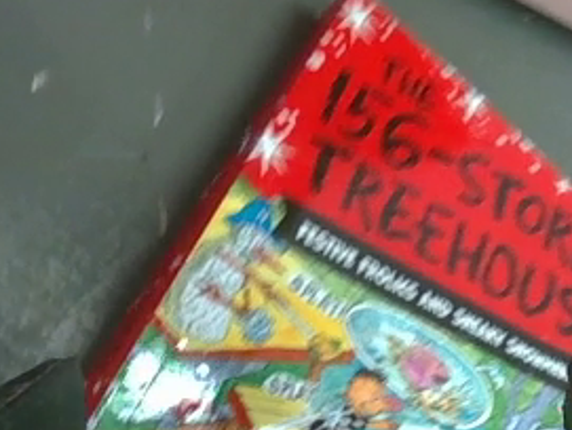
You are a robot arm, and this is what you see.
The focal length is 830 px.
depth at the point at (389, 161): 0.22 meters
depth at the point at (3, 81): 0.19 meters
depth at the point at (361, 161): 0.21 meters
